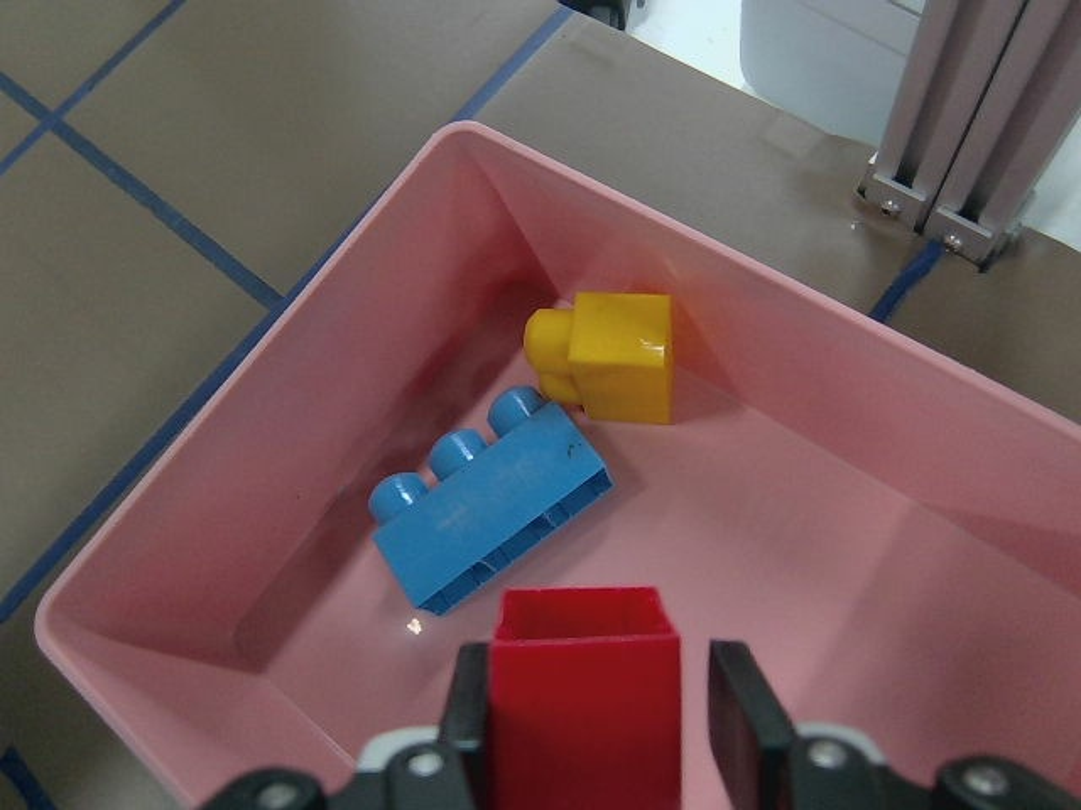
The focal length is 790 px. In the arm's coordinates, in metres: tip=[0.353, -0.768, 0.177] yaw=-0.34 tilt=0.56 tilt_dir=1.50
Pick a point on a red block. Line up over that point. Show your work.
Red block: at (583, 692)
Spot straight below the gripper: (601, 687)
Gap right in the image ≈ 0.001 m
Gap up in the image ≈ -0.004 m
Image right, in the arm's axes = (cos(yaw), sin(yaw)) = (cos(-0.34), sin(-0.34)) = (0.943, -0.333)
Image up, in the arm's axes = (-sin(yaw), cos(yaw)) = (0.333, 0.943)
Move = gap right * image right + gap up * image up = 0.001 * (0.943, -0.333) + (-0.004) * (0.333, 0.943) = (0.000, -0.004) m
New position = tip + move = (0.353, -0.768) + (0.000, -0.004) = (0.353, -0.772) m
Length of the move = sqrt(0.000^2 + (-0.004)^2) = 0.004 m
Lined up to begin with (within 0.02 m)? 0.004 < 0.02, so yes
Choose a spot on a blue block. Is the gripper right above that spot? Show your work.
Blue block: at (492, 515)
Spot straight below the gripper: (601, 687)
Gap right in the image ≈ -0.055 m
Gap up in the image ≈ 0.077 m
Image right, in the arm's axes = (cos(yaw), sin(yaw)) = (cos(-0.34), sin(-0.34)) = (0.943, -0.333)
Image up, in the arm's axes = (-sin(yaw), cos(yaw)) = (0.333, 0.943)
Move = gap right * image right + gap up * image up = -0.055 * (0.943, -0.333) + 0.077 * (0.333, 0.943) = (-0.026, 0.091) m
New position = tip + move = (0.353, -0.768) + (-0.026, 0.091) = (0.327, -0.677) m
Length of the move = sqrt((-0.026)^2 + 0.091^2) = 0.095 m
Lined up (within 0.02 m)? 0.095 >= 0.02, so no
